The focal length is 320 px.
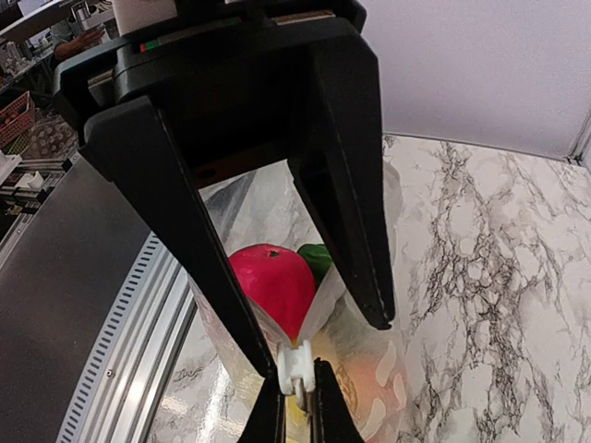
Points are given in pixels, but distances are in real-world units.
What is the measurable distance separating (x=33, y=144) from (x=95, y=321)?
1231 mm

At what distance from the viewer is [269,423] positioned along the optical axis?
64 mm

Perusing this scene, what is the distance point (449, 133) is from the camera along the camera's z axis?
63.1cm

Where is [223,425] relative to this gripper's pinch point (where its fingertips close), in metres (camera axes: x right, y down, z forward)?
(-0.074, 0.180, 0.209)

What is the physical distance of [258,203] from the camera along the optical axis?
0.513m

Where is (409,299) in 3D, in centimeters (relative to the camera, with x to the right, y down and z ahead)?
(15.4, 10.2, 37.6)

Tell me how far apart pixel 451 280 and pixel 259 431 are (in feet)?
1.295

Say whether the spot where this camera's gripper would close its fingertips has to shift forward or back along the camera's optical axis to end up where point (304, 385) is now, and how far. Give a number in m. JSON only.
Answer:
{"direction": "back", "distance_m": 0.020}

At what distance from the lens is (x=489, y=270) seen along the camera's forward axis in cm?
38.1

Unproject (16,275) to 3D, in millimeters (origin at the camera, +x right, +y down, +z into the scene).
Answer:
(-550, 114, 474)

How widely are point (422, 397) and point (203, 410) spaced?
250mm

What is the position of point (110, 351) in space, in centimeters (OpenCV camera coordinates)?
(-24.7, 18.3, 36.9)

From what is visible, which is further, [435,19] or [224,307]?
[435,19]

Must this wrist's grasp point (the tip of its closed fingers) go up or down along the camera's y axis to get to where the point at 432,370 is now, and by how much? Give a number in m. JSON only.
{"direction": "down", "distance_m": 0.123}

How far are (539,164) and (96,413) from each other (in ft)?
2.836

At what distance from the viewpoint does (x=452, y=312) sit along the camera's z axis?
1.164ft

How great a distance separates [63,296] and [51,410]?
194mm

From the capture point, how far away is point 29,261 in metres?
0.494

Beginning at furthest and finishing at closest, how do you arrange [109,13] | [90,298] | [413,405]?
[109,13]
[90,298]
[413,405]

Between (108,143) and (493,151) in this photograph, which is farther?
(493,151)

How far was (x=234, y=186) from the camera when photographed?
21.53 inches

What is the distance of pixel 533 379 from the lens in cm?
27.4

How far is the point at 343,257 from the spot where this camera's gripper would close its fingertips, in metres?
0.044

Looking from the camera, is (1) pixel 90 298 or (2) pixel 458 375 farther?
(1) pixel 90 298

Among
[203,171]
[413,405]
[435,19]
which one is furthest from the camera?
[435,19]

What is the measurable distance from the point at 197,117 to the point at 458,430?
381 millimetres

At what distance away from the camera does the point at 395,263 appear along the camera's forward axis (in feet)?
1.355
